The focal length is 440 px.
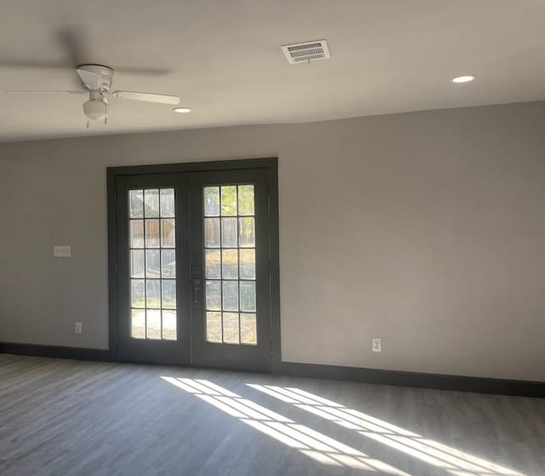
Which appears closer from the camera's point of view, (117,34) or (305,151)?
(117,34)

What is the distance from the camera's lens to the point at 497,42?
260 centimetres

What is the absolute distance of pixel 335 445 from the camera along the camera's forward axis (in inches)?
121

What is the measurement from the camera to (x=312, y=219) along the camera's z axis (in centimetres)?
449

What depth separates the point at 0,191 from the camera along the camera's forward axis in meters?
5.53

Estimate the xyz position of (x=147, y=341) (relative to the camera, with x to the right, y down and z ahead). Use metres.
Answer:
(-1.43, 1.19, 5.00)

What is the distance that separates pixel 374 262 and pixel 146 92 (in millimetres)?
2599

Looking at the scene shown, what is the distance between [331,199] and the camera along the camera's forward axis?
4.44 m

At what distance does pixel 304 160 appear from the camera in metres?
4.51

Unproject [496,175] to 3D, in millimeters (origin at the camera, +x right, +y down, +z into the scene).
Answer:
(2049, -570, 3992)

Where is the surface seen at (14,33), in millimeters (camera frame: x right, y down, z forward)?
(-1404, -1110, 2365)

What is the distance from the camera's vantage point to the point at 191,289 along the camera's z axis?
4867mm

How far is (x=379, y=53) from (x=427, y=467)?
2.65 m

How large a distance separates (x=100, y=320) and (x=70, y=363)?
59cm

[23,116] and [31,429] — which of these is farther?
[23,116]

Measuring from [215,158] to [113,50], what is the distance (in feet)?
7.24

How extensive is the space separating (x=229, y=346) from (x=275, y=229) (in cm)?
137

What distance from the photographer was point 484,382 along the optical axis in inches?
158

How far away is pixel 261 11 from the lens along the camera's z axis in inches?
85.3

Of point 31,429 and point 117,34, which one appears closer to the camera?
point 117,34

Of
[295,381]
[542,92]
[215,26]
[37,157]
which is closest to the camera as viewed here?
[215,26]

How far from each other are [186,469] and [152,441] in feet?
1.63

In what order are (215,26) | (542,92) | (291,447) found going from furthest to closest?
(542,92), (291,447), (215,26)
